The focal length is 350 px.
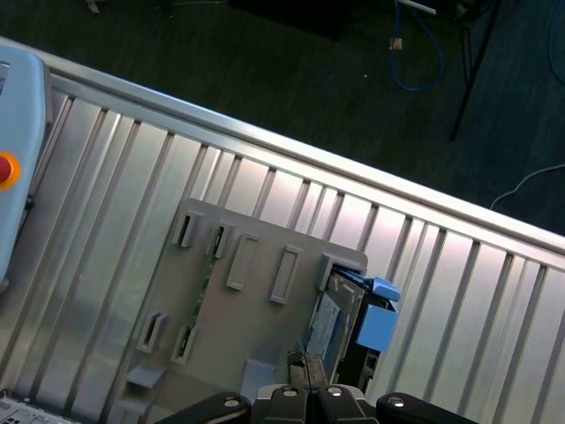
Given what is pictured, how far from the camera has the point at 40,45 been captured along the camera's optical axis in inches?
47.64

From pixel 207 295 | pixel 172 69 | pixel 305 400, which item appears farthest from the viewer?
pixel 172 69

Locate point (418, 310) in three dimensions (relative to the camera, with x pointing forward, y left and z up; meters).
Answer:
(0.378, -0.148, -0.103)

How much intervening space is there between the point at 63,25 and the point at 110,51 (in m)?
0.20

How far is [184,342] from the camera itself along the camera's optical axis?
1.127 ft

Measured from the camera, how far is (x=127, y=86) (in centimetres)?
38.6

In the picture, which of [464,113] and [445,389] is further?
[464,113]

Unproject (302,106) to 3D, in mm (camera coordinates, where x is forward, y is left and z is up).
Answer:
(1224, -68, 385)

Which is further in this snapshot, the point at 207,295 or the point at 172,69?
the point at 172,69

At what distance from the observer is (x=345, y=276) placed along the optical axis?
0.969 feet

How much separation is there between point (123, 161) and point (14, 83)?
4.75 inches

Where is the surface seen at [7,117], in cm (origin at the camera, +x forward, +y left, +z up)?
(33.7, 26.9, 9.6)

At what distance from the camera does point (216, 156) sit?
0.38m

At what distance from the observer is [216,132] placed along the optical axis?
1.267 feet

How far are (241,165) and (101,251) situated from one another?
178mm

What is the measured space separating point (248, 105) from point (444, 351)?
103.8 cm

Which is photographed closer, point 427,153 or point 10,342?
point 10,342

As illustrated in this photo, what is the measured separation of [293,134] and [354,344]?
1.06 meters

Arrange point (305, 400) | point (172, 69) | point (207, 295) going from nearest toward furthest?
point (305, 400), point (207, 295), point (172, 69)

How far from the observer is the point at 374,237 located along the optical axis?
38.2 centimetres

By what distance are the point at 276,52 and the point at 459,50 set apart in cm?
66.5

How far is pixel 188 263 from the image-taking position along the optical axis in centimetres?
37.0

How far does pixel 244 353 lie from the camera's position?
364 millimetres
